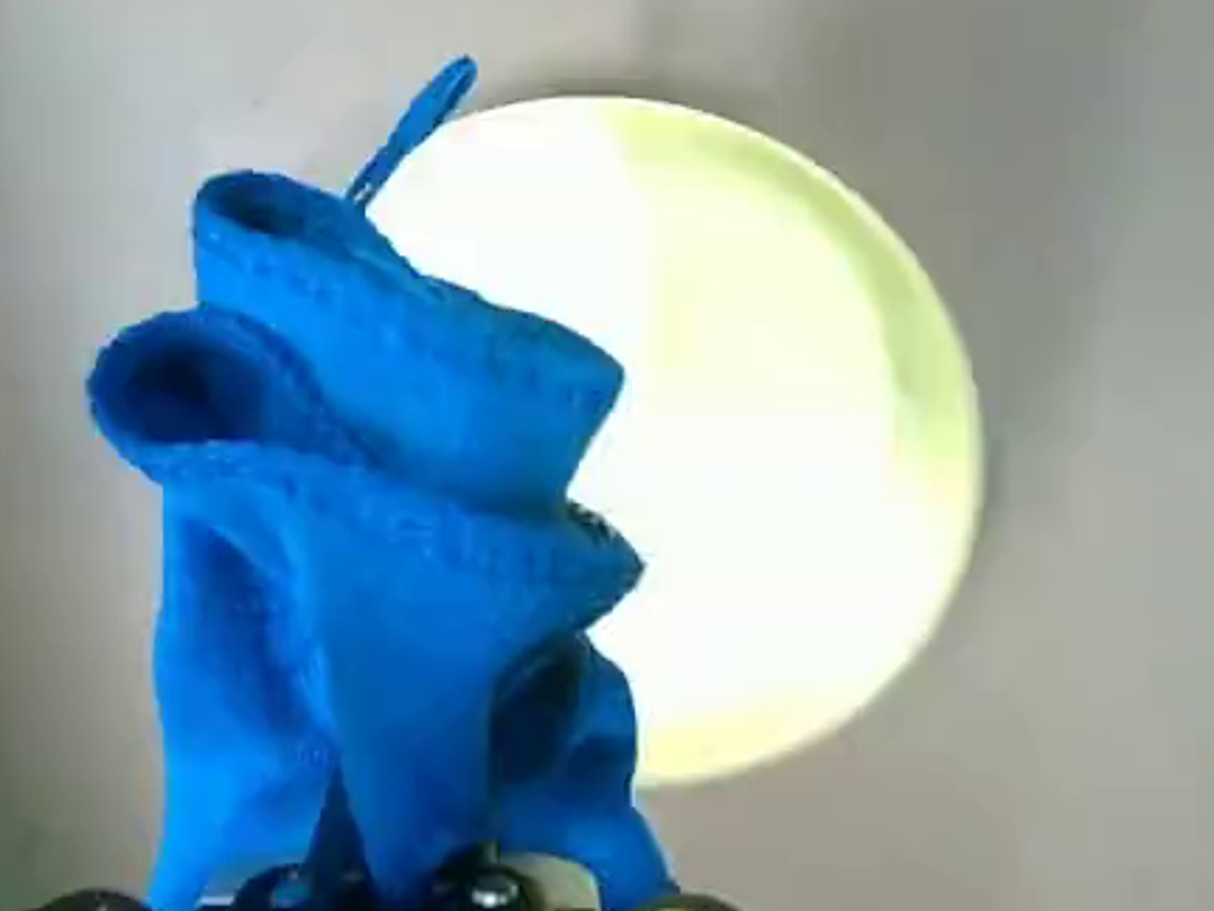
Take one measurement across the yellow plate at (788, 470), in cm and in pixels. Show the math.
True size ≈ 16.7 cm
Opposite edges: (578, 96), (869, 702)
Apparent size = sqrt((869 - 578)^2 + (702 - 96)^2) = 672 px
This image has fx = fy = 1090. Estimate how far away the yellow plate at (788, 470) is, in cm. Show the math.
Depth = focal length * true size / apparent size = 1090 * 16.7 / 672 = 27.1 cm
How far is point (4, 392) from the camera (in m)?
0.324
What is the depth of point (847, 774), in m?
0.302
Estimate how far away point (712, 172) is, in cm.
25.1
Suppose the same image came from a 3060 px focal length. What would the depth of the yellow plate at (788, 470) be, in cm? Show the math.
Depth = focal length * true size / apparent size = 3060 * 16.7 / 672 = 76.0 cm
